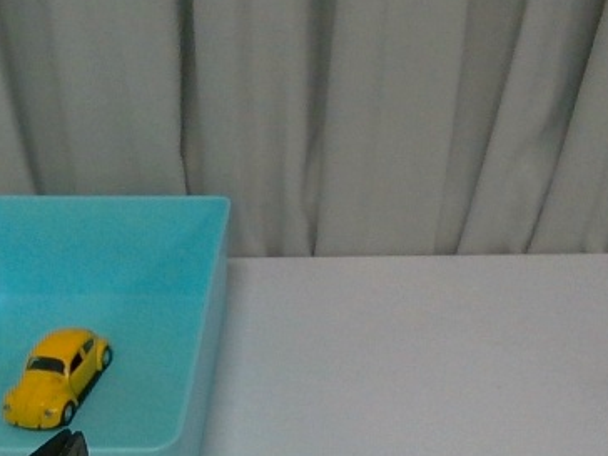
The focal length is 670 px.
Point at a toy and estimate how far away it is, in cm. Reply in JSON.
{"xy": [69, 359], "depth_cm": 45.6}
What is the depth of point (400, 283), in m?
0.67
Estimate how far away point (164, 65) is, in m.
0.55
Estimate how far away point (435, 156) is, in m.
0.60
